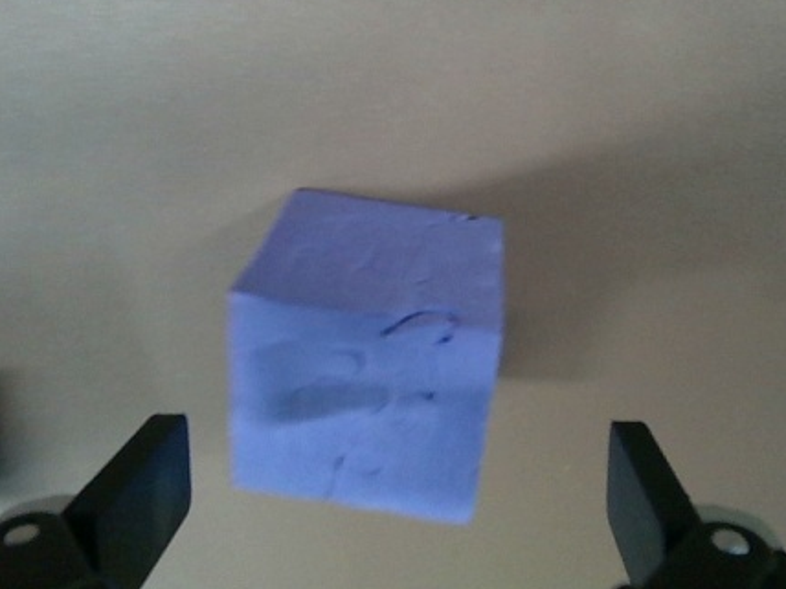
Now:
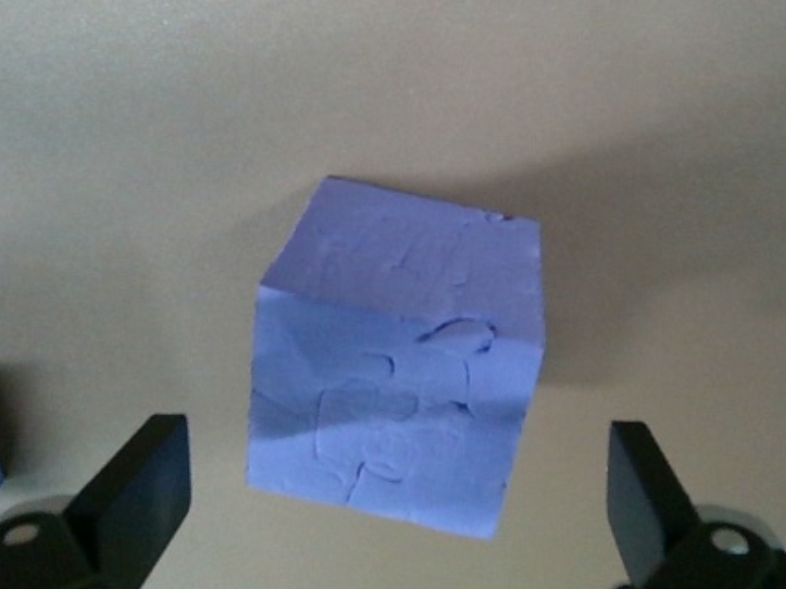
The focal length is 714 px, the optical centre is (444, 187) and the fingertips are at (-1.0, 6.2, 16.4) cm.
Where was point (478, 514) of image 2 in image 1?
[454, 501]
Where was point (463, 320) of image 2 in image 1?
[424, 313]
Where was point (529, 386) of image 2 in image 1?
[490, 372]
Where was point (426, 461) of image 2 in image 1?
[400, 451]
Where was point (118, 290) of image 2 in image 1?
[96, 297]
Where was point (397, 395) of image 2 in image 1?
[368, 389]
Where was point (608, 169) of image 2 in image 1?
[571, 172]
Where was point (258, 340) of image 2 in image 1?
[232, 342]
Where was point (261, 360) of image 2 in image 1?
[236, 361]
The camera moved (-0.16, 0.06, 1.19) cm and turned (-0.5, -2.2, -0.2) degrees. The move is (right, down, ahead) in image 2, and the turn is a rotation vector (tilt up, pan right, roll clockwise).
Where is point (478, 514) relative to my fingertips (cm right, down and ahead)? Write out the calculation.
Same point in image 1: (454, 501)
Lens distortion: small
Without the rotation = (454, 501) rotated by (0.5, 2.2, 0.2) degrees = (480, 494)
Disparity in y = 494 − 514 = -20 px
Pixels from centre = 494 − 187 = 307 px
Depth = (focal length × move down − pixels from centre × move ahead) / disparity = (714 × 0.06 − 307 × 1.19) / (-20) = (42.84 − 365.33) / (-20) = -322.49 / (-20) = 16.1 cm
Right of the camera = (x − centre x) × depth / focal length = (478 − 444) × 16.1 / 714 = 0.8 cm
Down from the camera = (y − centre y) × depth / focal length = (514 − 187) × 16.1 / 714 = 7.4 cm
Offset = (right, down, depth) − fingertips = (0.8, 7.4, 16.1) − (-1.0, 6.2, 16.4) = (1.8, 1.2, -0.3) cm
Is that point where the fingertips would close? maybe
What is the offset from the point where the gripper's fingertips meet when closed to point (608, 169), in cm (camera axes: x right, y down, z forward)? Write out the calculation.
Same point in image 1: (571, 172)
Lens distortion: small
Without the rotation = (571, 172) rotated by (0.5, 2.2, 0.2) degrees = (600, 166)
Disparity in x = 600 − 608 = -8 px, too small to triangulate
Depth by eye ≈ 19.1 cm
Right of the camera = (x − centre x) × depth / focal length = (608 − 444) × 19.1 / 714 = 4.4 cm
Down from the camera = (y − centre y) × depth / focal length = (169 − 187) × 19.1 / 714 = -0.5 cm
Offset = (right, down, depth) − fingertips = (4.4, -0.5, 19.1) − (-1.0, 6.2, 16.4) = (5.4, -6.7, 2.7) cm
Is that point where the fingertips would close? no
